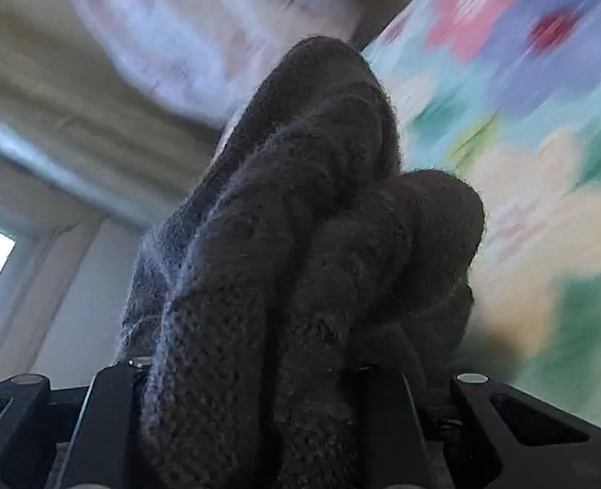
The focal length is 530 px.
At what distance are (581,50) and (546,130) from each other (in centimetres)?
6.9

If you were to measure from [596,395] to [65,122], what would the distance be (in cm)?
138.4

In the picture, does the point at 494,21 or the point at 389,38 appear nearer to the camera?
the point at 494,21

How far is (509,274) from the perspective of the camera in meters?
0.302

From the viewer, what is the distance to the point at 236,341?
73mm

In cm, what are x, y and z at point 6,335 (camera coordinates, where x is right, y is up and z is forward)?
(-76.2, -24.6, 123.6)

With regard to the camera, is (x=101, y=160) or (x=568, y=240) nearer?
(x=568, y=240)

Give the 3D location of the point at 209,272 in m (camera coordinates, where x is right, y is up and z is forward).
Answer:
(-0.013, -0.004, 0.079)

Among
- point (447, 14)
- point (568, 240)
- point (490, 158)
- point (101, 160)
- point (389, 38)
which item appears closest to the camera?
point (568, 240)

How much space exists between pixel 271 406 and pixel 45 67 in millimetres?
1559

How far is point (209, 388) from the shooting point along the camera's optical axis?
71 millimetres

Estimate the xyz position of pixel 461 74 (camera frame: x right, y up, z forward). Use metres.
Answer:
(0.148, 0.151, 0.453)

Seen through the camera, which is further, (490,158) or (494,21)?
(494,21)

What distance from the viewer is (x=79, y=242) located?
143.8cm

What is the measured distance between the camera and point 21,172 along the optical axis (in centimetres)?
140.6

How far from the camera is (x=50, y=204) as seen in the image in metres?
1.428

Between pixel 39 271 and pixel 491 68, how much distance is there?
51.26 inches

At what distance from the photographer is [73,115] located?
132.1 centimetres

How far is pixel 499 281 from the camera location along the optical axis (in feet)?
1.006

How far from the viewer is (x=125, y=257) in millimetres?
1486

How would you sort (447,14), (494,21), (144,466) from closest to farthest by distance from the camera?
(144,466), (494,21), (447,14)

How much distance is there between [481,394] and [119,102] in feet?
4.964

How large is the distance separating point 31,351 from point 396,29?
3.810 ft
